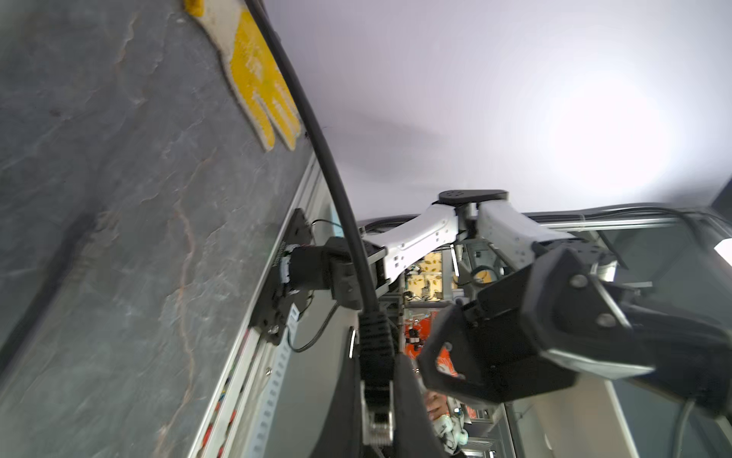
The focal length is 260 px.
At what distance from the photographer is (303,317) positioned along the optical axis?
44.2 cm

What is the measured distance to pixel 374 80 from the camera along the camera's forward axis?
504mm

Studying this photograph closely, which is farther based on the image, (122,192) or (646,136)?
(646,136)

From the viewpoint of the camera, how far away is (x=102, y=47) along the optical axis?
0.172 meters

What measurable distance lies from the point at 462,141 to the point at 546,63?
18.8 cm

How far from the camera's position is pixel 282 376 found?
0.365 meters

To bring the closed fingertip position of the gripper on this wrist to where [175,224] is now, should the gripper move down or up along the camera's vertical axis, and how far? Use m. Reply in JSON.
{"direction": "up", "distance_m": 0.052}

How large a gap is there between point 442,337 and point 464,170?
52.2cm

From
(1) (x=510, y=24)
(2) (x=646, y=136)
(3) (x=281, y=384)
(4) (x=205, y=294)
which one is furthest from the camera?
(2) (x=646, y=136)

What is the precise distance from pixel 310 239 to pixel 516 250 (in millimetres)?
334

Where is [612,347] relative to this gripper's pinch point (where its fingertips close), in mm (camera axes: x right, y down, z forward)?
(120, 5, 32)

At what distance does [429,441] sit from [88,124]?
0.242m

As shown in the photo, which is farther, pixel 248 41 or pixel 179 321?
pixel 248 41

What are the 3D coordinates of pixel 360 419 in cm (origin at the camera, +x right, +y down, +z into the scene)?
(-0.2, 4.4, 6.3)

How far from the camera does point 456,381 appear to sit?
6.17 inches

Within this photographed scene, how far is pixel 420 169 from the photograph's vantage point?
24.91 inches

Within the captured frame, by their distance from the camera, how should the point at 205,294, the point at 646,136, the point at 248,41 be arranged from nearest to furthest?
the point at 205,294
the point at 248,41
the point at 646,136

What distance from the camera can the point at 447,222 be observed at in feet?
1.400

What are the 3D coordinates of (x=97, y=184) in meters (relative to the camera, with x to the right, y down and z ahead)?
(-0.175, -0.025, 0.165)

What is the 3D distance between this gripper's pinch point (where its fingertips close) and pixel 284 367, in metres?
0.335

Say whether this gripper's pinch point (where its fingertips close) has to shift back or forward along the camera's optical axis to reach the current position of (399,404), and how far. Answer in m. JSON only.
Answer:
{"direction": "back", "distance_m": 0.023}

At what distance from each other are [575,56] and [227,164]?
0.596 m

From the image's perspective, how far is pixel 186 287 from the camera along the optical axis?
0.223 meters

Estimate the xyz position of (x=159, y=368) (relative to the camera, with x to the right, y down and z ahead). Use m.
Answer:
(-0.161, 0.102, 0.196)

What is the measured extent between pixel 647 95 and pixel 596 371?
637 mm

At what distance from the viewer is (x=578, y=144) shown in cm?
56.6

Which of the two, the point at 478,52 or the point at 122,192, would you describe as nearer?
the point at 122,192
